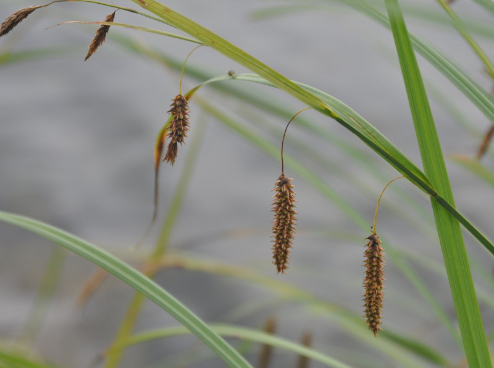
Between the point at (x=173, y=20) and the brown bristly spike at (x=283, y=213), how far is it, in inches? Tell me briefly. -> Approximately 2.9 inches.
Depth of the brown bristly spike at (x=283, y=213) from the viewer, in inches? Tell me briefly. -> Looks like 10.4 inches.
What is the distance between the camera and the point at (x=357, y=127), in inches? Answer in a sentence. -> The camera is 9.6 inches from the point at (x=357, y=127).
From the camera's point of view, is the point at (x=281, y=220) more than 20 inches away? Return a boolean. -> False
